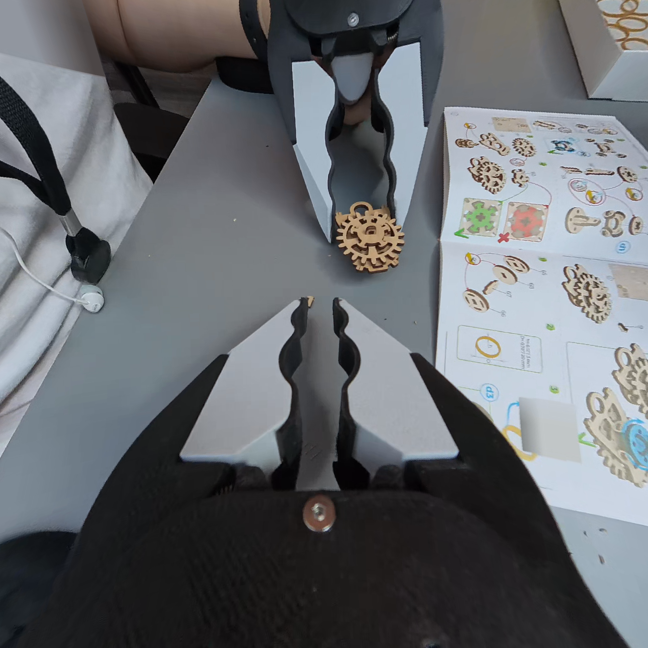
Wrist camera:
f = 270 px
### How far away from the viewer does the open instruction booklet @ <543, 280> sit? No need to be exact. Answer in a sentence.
It's 176 millimetres away.

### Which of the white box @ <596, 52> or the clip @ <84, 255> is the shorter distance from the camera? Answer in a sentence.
The closer one is the clip.

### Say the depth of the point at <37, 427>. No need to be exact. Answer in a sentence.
The point at <37, 427> sits about 162 millimetres away.

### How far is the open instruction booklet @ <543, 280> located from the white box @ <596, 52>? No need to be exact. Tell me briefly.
Just about 241 millimetres.

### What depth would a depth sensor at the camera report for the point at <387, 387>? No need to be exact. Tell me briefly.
82 millimetres.

